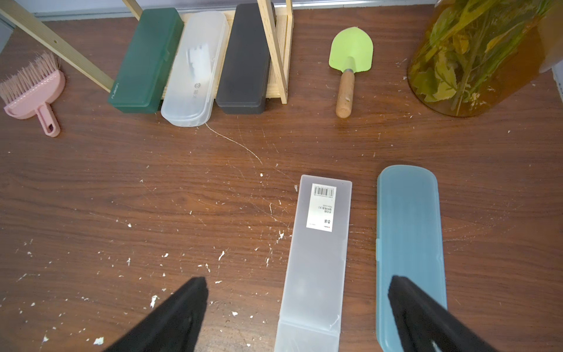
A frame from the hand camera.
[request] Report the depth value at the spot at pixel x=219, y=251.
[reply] 282mm
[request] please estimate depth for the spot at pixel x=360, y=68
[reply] 350mm
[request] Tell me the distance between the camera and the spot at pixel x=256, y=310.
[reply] 254mm
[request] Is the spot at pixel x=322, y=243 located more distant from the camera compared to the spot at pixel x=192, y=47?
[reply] no
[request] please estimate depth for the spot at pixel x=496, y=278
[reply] 240mm
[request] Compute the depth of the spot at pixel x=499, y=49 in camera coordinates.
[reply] 222mm
